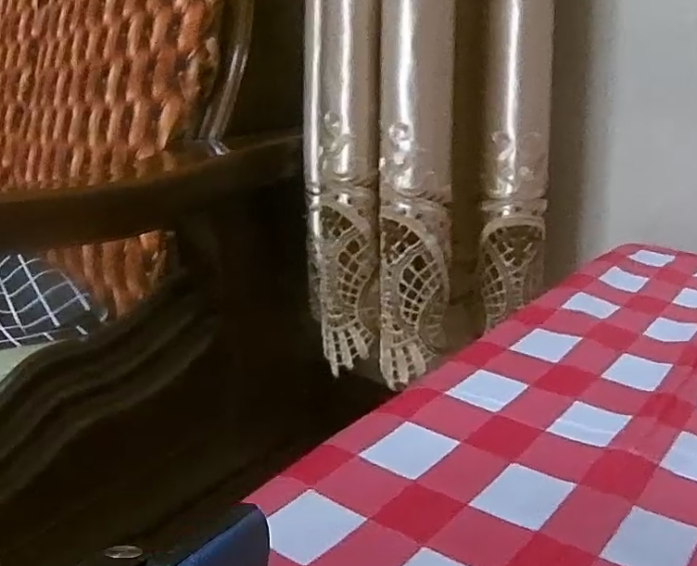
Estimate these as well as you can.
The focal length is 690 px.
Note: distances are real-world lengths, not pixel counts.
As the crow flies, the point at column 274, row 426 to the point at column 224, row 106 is 12.8 inches.
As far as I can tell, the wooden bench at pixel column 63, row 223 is 19.8 inches from the camera.
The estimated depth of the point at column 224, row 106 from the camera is 26.3 inches.
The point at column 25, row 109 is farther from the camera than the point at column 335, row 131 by 15.2 inches.
